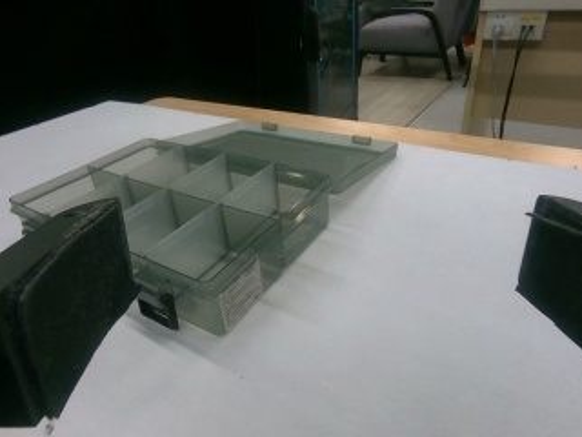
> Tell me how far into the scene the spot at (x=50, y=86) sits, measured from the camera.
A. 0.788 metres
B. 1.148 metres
A
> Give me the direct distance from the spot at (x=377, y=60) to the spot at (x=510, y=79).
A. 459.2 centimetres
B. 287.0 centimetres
B
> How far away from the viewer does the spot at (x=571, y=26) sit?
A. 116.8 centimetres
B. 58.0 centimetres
A
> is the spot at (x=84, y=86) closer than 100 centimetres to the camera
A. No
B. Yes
B
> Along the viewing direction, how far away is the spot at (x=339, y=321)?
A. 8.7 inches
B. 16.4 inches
A
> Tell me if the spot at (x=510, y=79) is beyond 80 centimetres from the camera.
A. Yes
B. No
A
